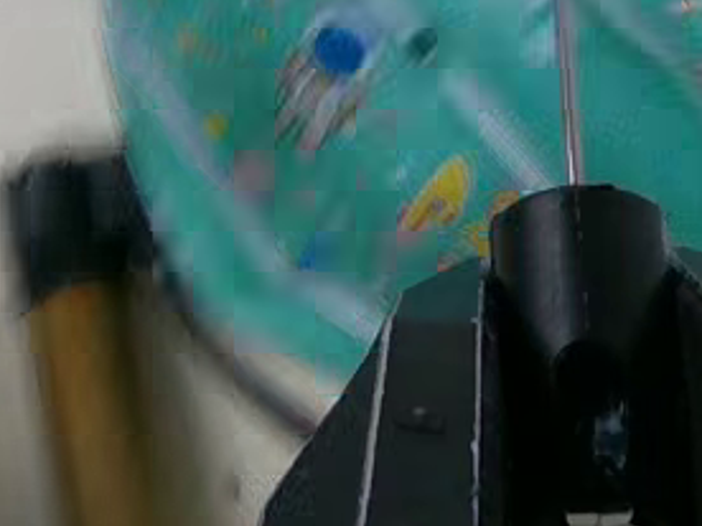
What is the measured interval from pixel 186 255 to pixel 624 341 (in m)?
0.16

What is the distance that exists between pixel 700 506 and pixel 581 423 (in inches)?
0.47

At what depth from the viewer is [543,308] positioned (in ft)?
0.28

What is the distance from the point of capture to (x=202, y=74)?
0.24 meters

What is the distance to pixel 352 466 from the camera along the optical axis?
0.222 ft

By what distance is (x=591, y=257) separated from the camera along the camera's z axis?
8.6cm

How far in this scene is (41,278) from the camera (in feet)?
0.83

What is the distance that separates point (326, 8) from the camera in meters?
0.24

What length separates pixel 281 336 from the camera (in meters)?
0.22

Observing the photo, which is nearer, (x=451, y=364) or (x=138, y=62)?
(x=451, y=364)

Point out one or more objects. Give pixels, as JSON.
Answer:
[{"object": "needle", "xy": [568, 107]}]

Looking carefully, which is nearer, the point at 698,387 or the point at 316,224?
the point at 698,387

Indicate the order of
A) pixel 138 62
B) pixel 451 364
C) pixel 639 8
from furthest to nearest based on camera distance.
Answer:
1. pixel 138 62
2. pixel 639 8
3. pixel 451 364

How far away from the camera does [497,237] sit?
0.313ft

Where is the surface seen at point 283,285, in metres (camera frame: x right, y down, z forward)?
(-0.014, 0.005, 0.225)

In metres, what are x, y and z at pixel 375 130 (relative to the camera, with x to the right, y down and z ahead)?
(0.006, -0.032, 0.240)

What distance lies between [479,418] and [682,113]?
0.445 feet
